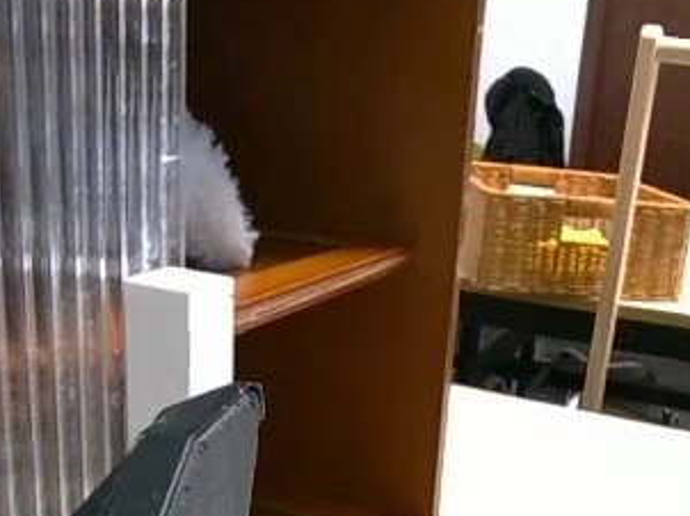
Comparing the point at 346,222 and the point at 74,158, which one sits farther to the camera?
the point at 346,222

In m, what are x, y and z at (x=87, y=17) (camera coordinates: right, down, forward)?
(-0.056, -0.052, 0.214)

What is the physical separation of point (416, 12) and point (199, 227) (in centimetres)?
15.1

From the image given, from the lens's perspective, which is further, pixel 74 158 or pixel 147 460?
pixel 74 158

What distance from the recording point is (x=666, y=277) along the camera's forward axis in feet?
3.555

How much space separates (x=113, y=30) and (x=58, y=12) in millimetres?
16

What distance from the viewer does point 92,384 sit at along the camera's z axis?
23.2cm

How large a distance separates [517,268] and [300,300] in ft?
3.015

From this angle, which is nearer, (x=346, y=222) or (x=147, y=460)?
(x=147, y=460)

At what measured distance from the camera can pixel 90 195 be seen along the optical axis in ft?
0.736

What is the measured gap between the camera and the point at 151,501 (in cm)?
7.9

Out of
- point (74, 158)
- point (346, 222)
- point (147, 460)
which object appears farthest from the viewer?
point (346, 222)

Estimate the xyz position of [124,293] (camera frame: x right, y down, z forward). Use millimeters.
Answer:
(-55, 9, 236)

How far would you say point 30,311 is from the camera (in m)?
0.213

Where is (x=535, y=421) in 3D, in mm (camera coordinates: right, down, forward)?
(157, 134, 723)

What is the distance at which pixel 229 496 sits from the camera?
0.320 ft

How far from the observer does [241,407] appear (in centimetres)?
10.5

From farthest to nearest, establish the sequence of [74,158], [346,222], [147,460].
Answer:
[346,222] > [74,158] > [147,460]

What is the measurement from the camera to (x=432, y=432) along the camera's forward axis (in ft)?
1.576

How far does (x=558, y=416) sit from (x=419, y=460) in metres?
0.286

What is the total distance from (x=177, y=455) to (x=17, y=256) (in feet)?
0.446

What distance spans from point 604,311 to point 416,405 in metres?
0.548

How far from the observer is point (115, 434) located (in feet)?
0.782
